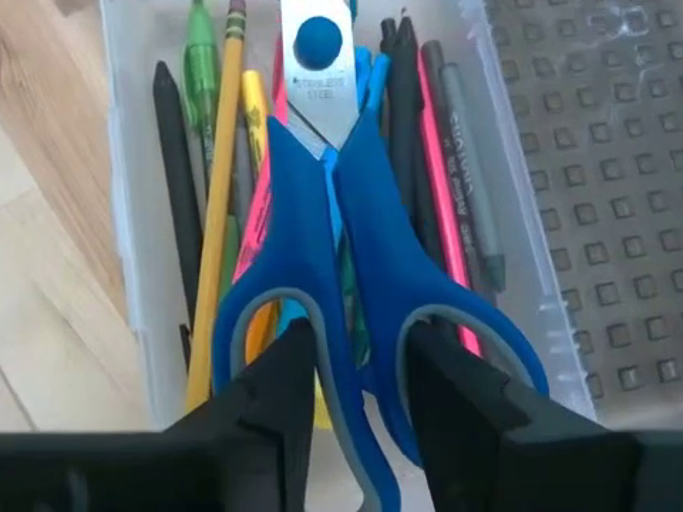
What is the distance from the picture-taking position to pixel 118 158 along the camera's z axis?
5.64 inches

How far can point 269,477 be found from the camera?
53mm

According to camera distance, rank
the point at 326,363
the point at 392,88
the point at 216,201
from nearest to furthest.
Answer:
the point at 326,363
the point at 216,201
the point at 392,88

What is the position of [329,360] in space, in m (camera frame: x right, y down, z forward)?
(-0.003, 0.022, 0.098)

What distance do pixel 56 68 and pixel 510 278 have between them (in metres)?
0.195

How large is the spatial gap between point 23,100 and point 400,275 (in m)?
0.171

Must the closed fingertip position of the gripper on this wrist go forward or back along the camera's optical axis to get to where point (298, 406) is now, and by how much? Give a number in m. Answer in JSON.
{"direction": "back", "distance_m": 0.037}

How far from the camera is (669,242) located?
20.2 cm

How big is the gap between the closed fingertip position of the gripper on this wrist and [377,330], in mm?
10

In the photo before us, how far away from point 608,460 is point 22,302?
0.604ft

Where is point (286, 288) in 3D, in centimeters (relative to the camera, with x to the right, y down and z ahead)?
(-1.2, 0.7, 9.9)

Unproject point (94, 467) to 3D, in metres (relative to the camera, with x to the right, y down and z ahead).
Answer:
(-0.019, 0.016, 0.034)

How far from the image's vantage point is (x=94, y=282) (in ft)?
0.545

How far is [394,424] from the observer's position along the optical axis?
0.098m

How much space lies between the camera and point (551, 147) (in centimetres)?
20.2

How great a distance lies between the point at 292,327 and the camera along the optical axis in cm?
10.0

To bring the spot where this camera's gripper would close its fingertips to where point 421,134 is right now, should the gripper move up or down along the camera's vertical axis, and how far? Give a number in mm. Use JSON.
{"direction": "up", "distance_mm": 66}

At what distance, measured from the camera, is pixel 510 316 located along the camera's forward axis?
0.560 feet

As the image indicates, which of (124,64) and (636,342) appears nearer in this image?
(124,64)

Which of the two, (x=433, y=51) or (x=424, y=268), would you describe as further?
(x=433, y=51)

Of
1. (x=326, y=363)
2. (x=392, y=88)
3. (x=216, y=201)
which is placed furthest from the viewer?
(x=392, y=88)

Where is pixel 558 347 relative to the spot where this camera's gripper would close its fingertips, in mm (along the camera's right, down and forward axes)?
(66, 10, 43)

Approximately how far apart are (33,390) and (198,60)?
136 mm

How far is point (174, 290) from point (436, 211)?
10.3 centimetres

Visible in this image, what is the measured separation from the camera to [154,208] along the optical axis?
17.5 centimetres

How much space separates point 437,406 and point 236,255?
98mm
